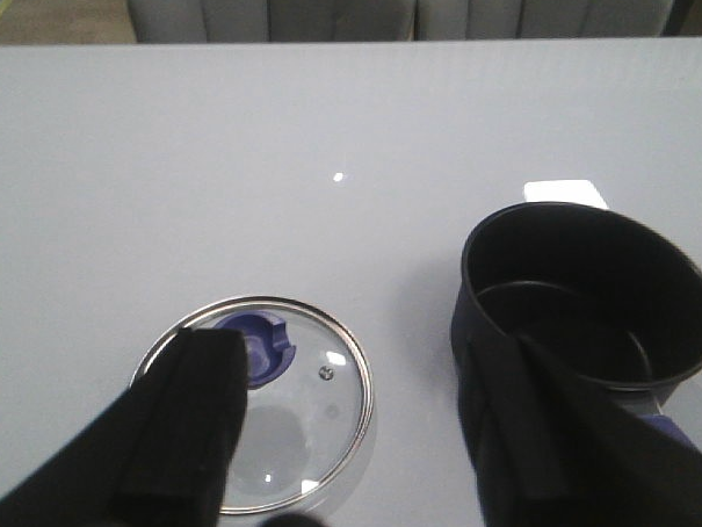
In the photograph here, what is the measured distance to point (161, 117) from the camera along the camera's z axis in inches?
26.77

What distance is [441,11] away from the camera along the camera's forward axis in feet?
3.400

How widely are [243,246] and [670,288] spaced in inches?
13.85

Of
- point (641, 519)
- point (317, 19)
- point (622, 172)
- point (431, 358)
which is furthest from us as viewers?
point (317, 19)

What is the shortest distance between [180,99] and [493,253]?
0.458 meters

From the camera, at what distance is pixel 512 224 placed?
0.450m

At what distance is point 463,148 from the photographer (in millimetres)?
665

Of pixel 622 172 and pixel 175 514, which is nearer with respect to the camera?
pixel 175 514

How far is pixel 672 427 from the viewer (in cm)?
31.8

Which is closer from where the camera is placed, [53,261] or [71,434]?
[71,434]

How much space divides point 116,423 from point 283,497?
1.028 feet

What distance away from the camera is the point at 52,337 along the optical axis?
44.9cm

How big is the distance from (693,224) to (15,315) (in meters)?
0.632

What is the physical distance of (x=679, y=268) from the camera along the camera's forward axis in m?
0.406

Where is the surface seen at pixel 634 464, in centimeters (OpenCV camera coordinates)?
(3.6, 2.5, 7.4)

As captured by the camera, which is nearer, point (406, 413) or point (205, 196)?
point (406, 413)

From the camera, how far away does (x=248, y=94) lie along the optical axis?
2.391ft

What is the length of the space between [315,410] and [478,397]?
0.327m

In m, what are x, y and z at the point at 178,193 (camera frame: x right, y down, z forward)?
(-0.176, -0.072, 0.580)

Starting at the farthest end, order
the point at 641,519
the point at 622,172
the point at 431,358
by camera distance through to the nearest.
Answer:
the point at 622,172, the point at 431,358, the point at 641,519

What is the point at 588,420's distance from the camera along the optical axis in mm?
82

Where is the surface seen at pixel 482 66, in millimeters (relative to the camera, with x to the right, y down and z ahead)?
(190, -285, 814)

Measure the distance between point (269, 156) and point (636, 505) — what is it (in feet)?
1.954
